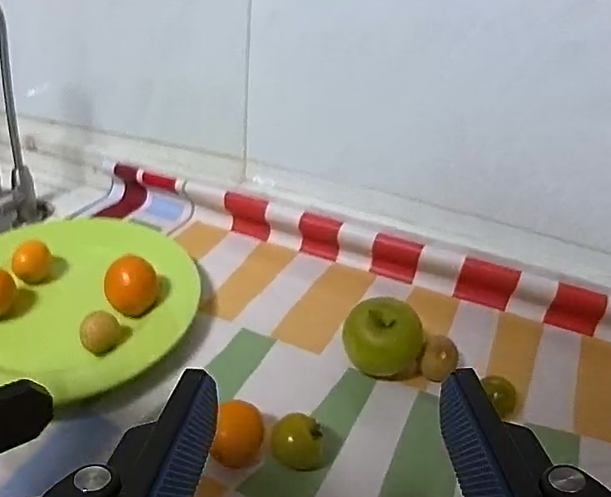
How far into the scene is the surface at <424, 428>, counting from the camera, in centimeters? 27.8 cm
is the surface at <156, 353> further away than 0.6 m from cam no
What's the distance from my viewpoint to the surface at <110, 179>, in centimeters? 51.9 cm
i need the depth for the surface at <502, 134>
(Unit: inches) 13.5 in
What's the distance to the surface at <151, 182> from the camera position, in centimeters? 48.0 cm
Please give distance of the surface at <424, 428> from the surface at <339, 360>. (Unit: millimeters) 75 mm
